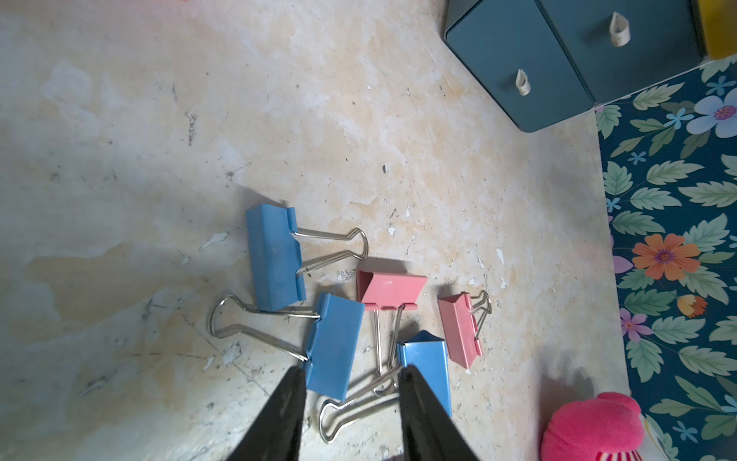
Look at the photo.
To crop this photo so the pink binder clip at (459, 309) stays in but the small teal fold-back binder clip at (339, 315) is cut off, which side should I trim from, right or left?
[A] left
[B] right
[A]
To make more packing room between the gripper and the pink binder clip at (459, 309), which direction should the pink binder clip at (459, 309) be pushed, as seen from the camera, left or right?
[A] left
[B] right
[B]
